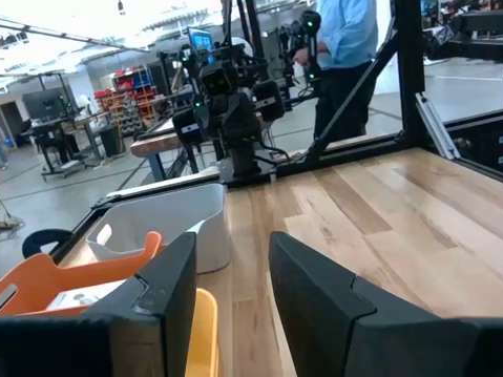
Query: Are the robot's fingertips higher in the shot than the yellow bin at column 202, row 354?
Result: yes
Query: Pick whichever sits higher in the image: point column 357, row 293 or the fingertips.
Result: the fingertips
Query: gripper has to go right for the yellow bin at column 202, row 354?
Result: no
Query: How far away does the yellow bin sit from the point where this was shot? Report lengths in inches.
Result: about 12.1 inches
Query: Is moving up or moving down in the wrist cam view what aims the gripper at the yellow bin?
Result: down
